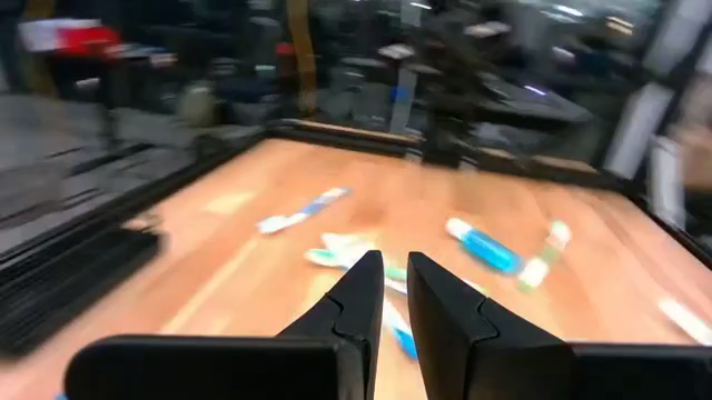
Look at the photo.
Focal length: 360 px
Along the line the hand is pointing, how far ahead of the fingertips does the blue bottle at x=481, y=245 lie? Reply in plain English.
Counting only the direction the gripper points, the blue bottle at x=481, y=245 is ahead of the jaw tips by 11.3 inches.
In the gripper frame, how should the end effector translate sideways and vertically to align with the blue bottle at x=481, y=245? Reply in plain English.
In the tool frame, pointing the fingers straight at the blue bottle at x=481, y=245 calls for a shift of 5.2 inches to the right and 5.4 inches down.
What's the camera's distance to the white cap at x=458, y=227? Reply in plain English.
The white cap at x=458, y=227 is at a depth of 18.2 inches.
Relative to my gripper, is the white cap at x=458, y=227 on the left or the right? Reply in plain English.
In the photo, the white cap at x=458, y=227 is found to the right of the gripper.
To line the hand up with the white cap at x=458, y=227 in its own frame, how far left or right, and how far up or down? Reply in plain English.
The alignment correction needed for the white cap at x=458, y=227 in the tool frame is 4.6 inches to the right and 5.1 inches down.
